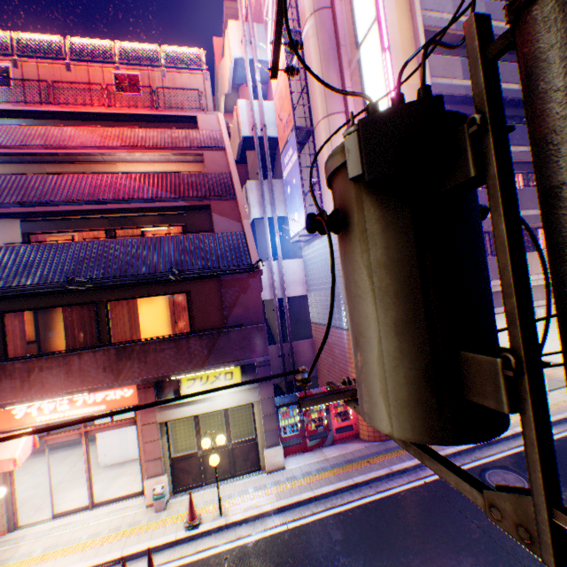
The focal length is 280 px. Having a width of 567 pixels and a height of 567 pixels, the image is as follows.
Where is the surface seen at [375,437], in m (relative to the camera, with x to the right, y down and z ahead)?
(3.69, 6.18, 11.41)

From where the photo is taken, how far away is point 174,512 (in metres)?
8.84

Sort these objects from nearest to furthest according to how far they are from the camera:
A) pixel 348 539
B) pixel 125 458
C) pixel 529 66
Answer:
pixel 529 66, pixel 348 539, pixel 125 458

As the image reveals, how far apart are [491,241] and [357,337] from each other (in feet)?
56.4

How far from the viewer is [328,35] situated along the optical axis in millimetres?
11883

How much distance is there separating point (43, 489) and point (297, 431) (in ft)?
32.7

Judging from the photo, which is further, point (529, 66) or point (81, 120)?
point (81, 120)

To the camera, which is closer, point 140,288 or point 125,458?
point 140,288

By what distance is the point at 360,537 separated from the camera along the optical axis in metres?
7.44

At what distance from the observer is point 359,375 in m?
1.68

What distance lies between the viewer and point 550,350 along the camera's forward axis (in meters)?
18.0

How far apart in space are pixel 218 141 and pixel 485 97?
49.5 feet

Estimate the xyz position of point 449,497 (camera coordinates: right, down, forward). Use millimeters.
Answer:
(4916, 6332, 8391)

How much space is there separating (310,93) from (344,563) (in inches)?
645

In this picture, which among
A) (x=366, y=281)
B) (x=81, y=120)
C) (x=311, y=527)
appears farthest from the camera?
(x=81, y=120)

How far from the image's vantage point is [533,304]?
1376cm

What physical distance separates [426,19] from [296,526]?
2049 cm

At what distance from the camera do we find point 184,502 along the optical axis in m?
9.23

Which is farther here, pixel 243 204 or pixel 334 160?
pixel 243 204

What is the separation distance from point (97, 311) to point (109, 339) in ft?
3.47

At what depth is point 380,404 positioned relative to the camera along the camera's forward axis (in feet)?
5.00

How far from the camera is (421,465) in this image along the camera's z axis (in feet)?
32.3

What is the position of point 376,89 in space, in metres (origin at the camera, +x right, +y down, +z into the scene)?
(3.58, -7.49, 10.98)
